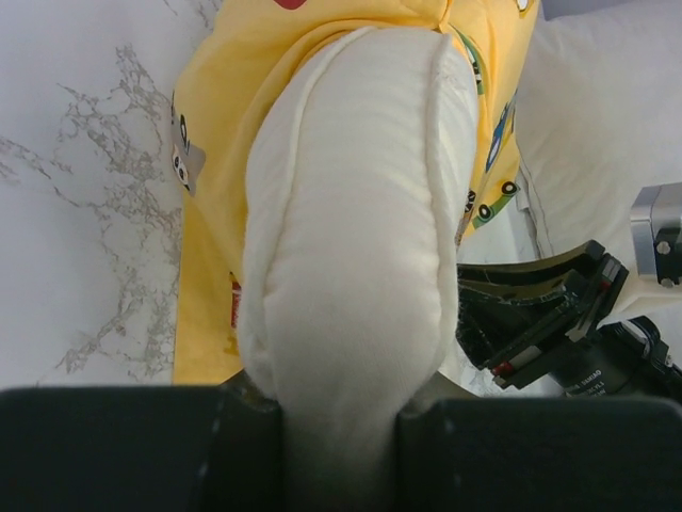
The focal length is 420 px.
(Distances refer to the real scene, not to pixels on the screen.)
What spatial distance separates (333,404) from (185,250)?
25.8 centimetres

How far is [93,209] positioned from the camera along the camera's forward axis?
0.263m

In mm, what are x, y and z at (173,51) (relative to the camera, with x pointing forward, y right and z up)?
(301, -126, 150)

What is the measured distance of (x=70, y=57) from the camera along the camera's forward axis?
0.858 ft

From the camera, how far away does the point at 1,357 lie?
0.231 m

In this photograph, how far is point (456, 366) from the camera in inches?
18.73

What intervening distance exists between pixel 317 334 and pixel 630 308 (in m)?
0.225

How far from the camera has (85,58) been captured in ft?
0.875

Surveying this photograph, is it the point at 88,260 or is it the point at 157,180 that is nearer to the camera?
the point at 88,260

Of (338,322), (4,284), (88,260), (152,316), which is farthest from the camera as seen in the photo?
(152,316)

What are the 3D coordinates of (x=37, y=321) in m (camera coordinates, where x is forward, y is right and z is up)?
(0.242, -0.181, -0.037)

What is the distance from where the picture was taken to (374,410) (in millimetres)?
66

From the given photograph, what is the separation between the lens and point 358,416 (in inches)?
2.59

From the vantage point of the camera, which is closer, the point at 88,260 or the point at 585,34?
the point at 88,260

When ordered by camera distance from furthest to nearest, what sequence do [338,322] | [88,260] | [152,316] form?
[152,316], [88,260], [338,322]

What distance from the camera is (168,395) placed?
35 mm

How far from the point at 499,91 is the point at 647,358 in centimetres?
18.4

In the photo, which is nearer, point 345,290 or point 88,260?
point 345,290

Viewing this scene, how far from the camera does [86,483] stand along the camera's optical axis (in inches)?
1.23

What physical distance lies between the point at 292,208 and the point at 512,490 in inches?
2.63

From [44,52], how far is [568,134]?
20.25 inches

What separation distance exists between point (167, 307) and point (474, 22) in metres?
0.257

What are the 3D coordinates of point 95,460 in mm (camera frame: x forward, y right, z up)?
(32, -19, -16)
